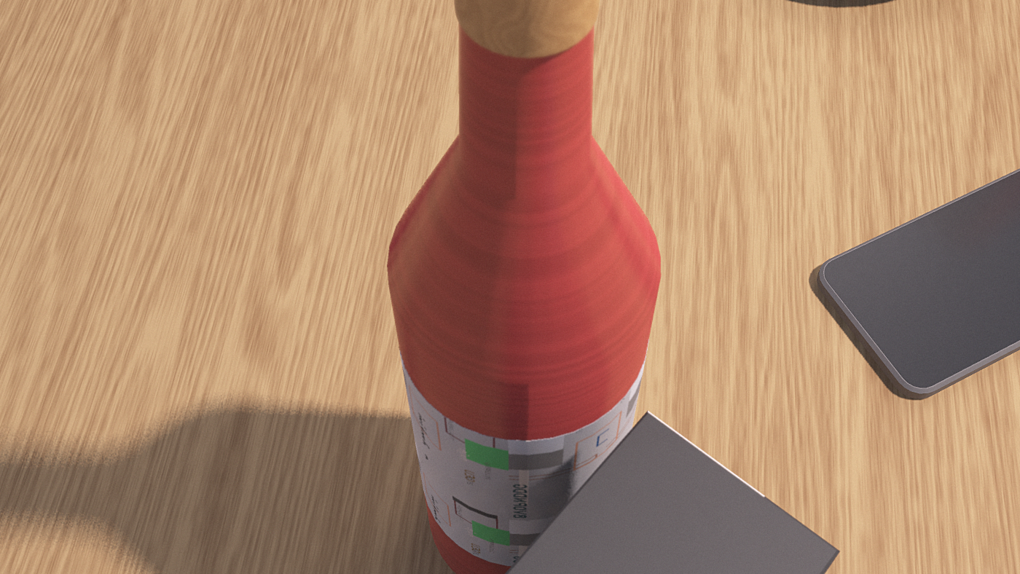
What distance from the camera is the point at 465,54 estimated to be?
252 millimetres

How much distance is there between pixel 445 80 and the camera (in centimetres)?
61.1

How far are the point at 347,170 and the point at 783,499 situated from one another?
256 mm

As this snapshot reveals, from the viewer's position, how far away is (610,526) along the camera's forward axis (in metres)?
0.314

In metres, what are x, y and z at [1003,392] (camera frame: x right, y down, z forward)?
(0.213, 0.046, 0.516)

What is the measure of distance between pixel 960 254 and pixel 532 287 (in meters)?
0.321

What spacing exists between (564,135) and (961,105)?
0.404 meters

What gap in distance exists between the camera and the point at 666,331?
53.3 cm

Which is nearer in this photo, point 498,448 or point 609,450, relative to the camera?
point 498,448

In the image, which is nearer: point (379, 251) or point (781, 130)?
point (379, 251)

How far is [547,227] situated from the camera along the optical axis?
0.285 meters

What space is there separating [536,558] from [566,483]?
0.067 metres

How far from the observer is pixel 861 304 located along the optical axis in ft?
1.741

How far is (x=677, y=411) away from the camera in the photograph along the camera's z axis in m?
0.512

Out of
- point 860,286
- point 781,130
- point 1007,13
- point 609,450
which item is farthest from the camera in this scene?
point 1007,13

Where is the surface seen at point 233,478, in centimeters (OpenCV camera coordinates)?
(-11.5, 8.0, 49.7)

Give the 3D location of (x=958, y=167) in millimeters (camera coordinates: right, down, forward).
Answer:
(218, -58, 581)

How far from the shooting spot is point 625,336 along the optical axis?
31.6cm

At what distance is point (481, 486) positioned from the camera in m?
0.377

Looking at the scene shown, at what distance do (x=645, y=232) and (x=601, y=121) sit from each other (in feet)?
0.930

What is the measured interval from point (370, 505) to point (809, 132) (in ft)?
0.930

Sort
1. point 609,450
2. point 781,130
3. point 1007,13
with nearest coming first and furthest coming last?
point 609,450 < point 781,130 < point 1007,13
